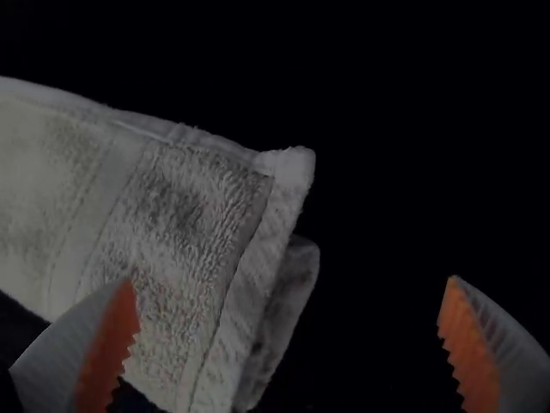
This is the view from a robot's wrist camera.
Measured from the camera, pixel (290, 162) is 15.0 centimetres away.
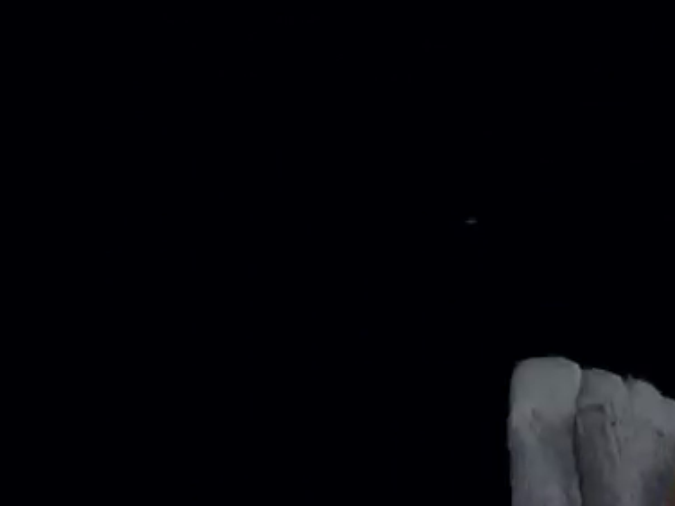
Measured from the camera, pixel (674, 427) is 16.6 centimetres away.
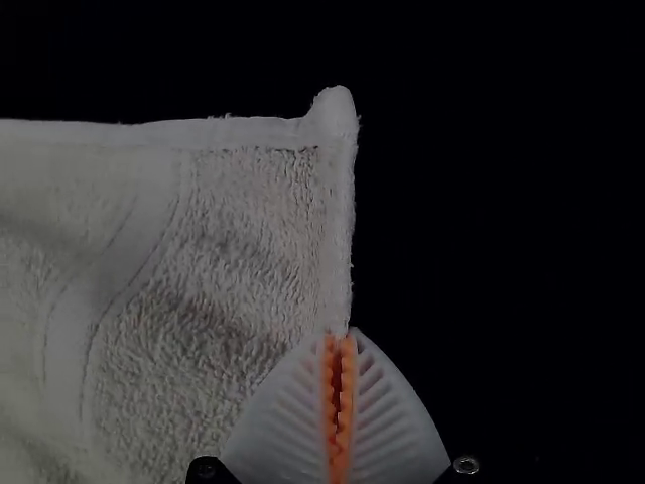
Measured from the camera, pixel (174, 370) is 15.3 centimetres away.
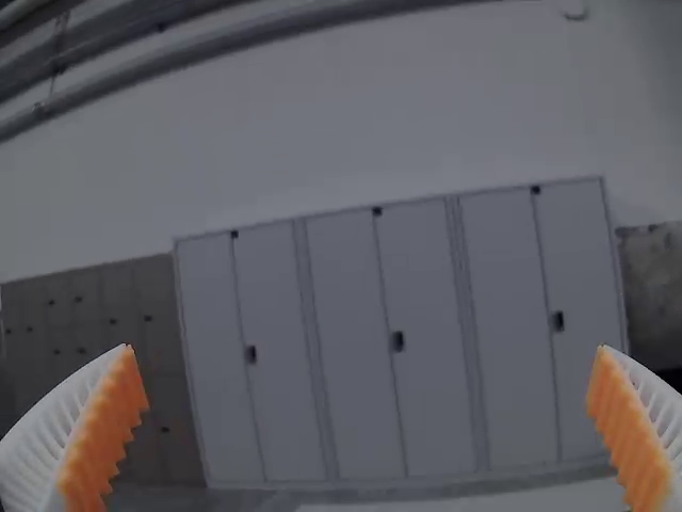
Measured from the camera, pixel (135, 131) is 427.6 centimetres away.
